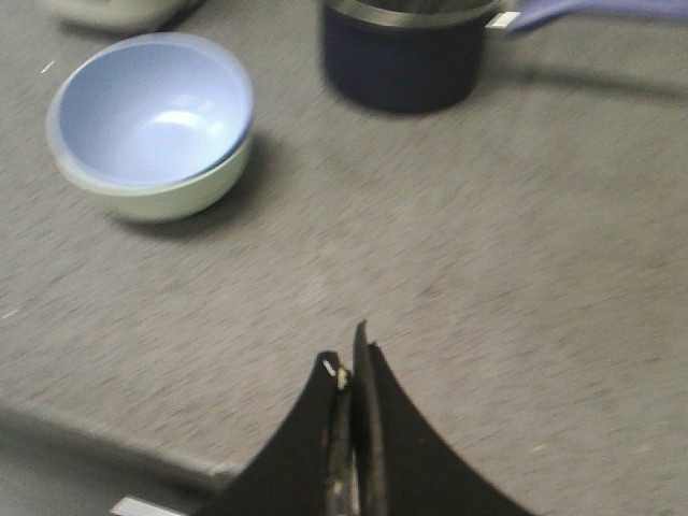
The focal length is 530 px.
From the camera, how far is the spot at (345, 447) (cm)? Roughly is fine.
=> about 9 centimetres
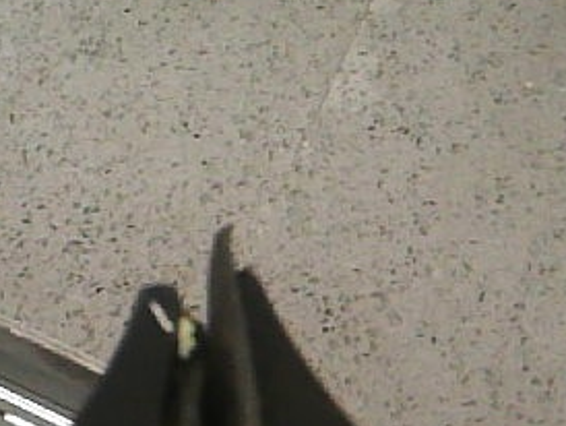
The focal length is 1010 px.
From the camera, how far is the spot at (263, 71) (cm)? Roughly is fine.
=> about 36 centimetres
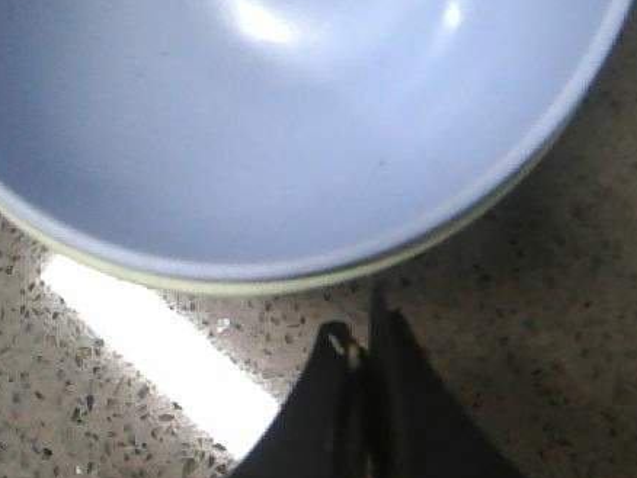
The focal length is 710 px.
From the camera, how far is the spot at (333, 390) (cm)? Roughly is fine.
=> about 9 centimetres
